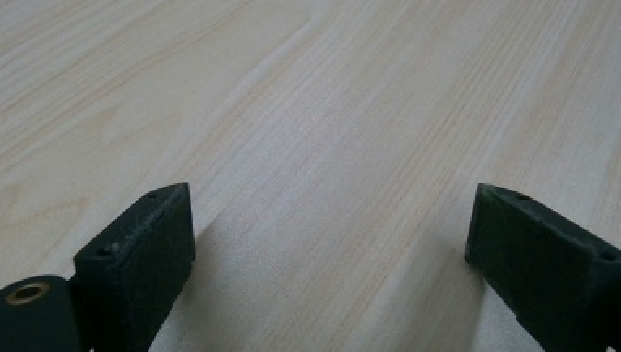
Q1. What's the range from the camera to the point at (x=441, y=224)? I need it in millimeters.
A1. 109 mm

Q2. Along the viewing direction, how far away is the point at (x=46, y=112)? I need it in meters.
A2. 0.125 m

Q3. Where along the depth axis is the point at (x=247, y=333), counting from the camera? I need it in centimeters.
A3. 9.2 cm

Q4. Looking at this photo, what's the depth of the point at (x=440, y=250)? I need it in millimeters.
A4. 105 mm

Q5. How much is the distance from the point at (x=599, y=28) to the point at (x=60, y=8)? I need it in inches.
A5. 9.3 in

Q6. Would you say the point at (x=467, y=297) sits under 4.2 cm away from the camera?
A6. no

